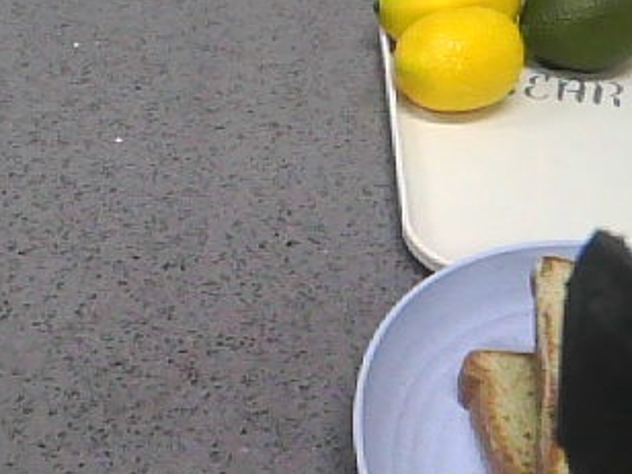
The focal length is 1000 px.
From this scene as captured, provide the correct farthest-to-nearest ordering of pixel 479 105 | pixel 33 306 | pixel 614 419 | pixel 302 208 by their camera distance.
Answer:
pixel 479 105 > pixel 302 208 > pixel 33 306 > pixel 614 419

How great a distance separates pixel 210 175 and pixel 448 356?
0.510 ft

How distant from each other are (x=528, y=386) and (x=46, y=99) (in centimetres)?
29.2

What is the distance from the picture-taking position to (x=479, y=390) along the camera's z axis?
0.363 m

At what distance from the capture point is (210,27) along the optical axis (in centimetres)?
60.6

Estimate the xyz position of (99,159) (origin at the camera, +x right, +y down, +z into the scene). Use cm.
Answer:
(-10.5, -3.7, 48.2)

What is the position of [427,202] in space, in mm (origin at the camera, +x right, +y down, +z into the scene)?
(53, -17, 483)

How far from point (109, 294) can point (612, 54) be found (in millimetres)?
337

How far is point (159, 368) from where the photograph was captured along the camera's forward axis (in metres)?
0.379

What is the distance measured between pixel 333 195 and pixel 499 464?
0.175m

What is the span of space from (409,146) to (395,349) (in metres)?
0.177

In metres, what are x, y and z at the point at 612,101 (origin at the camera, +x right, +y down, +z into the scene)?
(0.171, -0.079, 0.585)

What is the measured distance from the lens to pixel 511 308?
1.349 feet

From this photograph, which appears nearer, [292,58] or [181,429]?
[181,429]

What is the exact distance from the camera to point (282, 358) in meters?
0.391

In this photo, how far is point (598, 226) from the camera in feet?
1.588

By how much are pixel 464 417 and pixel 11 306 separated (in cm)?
17.7

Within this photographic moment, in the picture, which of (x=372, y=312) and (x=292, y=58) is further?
(x=292, y=58)

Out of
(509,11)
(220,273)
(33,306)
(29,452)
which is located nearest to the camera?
(29,452)

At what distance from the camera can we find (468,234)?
1.530 feet

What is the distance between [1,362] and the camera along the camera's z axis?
1.220 ft

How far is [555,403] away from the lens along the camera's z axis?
0.341m

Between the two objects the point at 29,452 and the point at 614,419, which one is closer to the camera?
the point at 614,419
